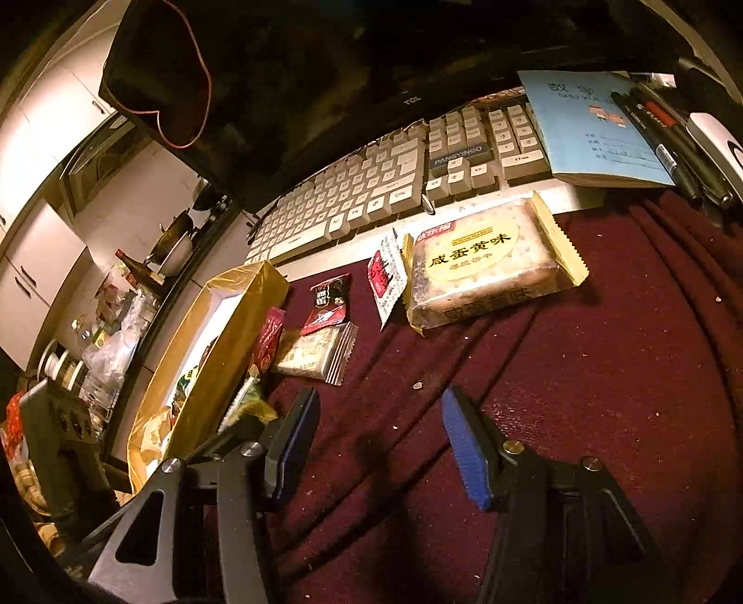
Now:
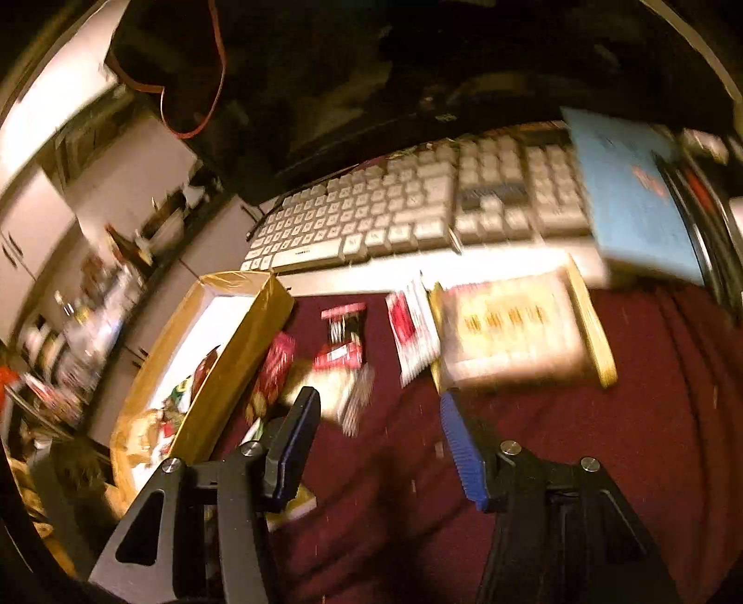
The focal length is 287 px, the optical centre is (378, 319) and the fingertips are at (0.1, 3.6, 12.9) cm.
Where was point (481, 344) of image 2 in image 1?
[449, 276]
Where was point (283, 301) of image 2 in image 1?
[280, 289]
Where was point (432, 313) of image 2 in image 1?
[402, 260]
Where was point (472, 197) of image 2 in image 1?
[441, 163]
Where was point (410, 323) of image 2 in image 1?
[385, 274]
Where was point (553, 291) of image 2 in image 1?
[517, 219]
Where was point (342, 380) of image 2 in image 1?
[326, 336]
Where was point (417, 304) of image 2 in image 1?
[389, 255]
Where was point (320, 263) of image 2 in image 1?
[310, 247]
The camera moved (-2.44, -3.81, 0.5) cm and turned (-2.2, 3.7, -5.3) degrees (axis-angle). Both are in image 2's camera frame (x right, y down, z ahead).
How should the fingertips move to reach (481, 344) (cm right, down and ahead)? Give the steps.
Match in image 1: (449, 276)
Lens distortion: small
With the camera's turn undone = (449, 276) rotated by (2.2, -3.7, 5.3) degrees = (434, 271)
Disparity in y = 271 - 344 = -73 px
Pixels from centre = 271 - 319 = -48 px
Depth = (focal length * move down - pixels from centre * move ahead) / disparity = (287 * (-3.81) - (-48) * 0.5) / (-73) = (-1093.47 - (-24)) / (-73) = -1069.47 / (-73) = 14.7 cm
Right of the camera ~ 5.5 cm
Down from the camera ~ 1.3 cm
Offset = (right, down, depth) - fingertips = (5.5, 1.3, 14.7) - (0.1, 3.6, 12.9) = (5.4, -2.3, 1.8) cm
Is that point where the fingertips would close? no
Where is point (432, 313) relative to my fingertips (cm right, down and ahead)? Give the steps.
Match in image 1: (402, 260)
Lens distortion: small
With the camera's turn undone = (402, 260) rotated by (2.2, -3.7, 5.3) degrees = (389, 250)
Disparity in y = 250 - 313 = -63 px
Pixels from centre = 250 - 319 = -69 px
Depth = (focal length * move down - pixels from centre * move ahead) / disparity = (287 * (-3.81) - (-69) * 0.5) / (-63) = (-1093.47 - (-34.5)) / (-63) = -1058.97 / (-63) = 16.8 cm
Right of the camera = (x - centre x) * depth / focal length = (432 - 378) * 16.8 / 287 = 3.2 cm
Down from the camera = (y - centre y) * depth / focal length = (313 - 319) * 16.8 / 287 = -0.4 cm
Offset = (right, down, depth) - fingertips = (3.2, -0.4, 16.8) - (0.1, 3.6, 12.9) = (3.1, -4.0, 3.9) cm
Is that point where the fingertips would close? no
